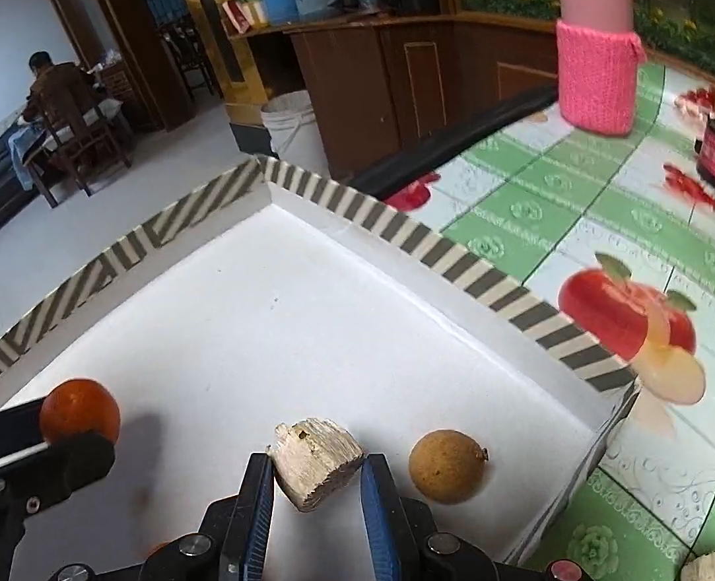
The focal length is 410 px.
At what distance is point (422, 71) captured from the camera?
1.221m

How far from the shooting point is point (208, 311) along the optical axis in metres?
0.197

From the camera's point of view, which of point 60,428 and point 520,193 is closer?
point 60,428

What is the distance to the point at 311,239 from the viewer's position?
0.737ft

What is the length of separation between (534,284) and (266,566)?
178 mm

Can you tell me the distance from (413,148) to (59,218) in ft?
10.268

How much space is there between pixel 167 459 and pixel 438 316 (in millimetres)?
131

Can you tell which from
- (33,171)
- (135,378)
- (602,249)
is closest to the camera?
(135,378)

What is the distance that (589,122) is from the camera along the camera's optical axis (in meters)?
0.311

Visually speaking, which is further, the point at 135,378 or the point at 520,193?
the point at 520,193

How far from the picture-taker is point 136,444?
14.8cm

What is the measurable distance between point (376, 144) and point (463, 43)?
52.2 centimetres

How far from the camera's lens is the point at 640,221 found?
22.3 cm

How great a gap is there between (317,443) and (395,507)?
30 mm

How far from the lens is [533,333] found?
0.142 m

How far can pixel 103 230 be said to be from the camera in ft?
6.631

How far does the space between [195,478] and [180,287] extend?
11.2 cm

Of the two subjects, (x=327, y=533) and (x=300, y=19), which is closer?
(x=327, y=533)

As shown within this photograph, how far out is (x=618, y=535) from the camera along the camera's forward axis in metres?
0.106

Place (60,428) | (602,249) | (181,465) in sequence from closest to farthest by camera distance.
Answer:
(60,428), (181,465), (602,249)

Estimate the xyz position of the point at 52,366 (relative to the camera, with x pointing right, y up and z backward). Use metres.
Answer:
(-0.174, -0.036, -0.183)

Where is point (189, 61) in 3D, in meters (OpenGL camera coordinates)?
(-1.577, 2.427, -3.434)

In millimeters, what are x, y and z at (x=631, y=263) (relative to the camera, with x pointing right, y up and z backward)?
(159, 23, -198)
